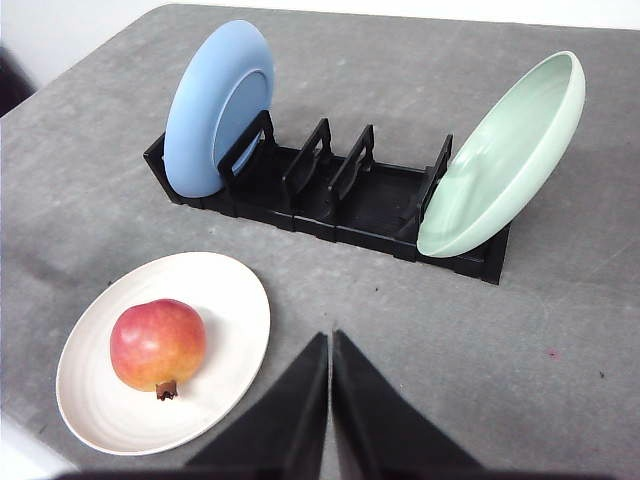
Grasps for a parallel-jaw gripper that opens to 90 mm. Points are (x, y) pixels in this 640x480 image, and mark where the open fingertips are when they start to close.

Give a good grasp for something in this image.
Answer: [[125, 390], [187, 300]]

